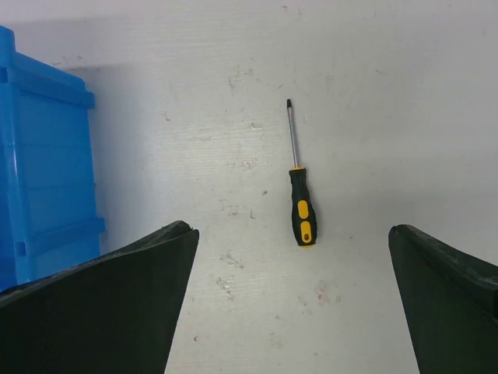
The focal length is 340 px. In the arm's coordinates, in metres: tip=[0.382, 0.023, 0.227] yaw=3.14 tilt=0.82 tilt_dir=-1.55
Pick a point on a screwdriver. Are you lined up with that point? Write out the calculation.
Screwdriver: pixel (303, 217)
Spot straight below the gripper: (299, 193)
Offset right in the picture ~ 0.005 m
Offset up in the picture ~ -0.024 m
Picture right, in the arm's axes = (cos(yaw), sin(yaw)) = (cos(3.14), sin(3.14)) = (-1.000, 0.002)
Picture up, in the arm's axes = (-sin(yaw), cos(yaw)) = (-0.002, -1.000)
Move = offset right * picture right + offset up * picture up = 0.005 * (-1.000, 0.002) + (-0.024) * (-0.002, -1.000) = (-0.005, 0.024) m
Target = tip + move = (0.382, 0.023) + (-0.005, 0.024) = (0.377, 0.047) m
Distance to move = sqrt((-0.005)**2 + 0.024**2) = 0.025 m
Lined up (within 0.02 m)? 0.025 >= 0.02, so no
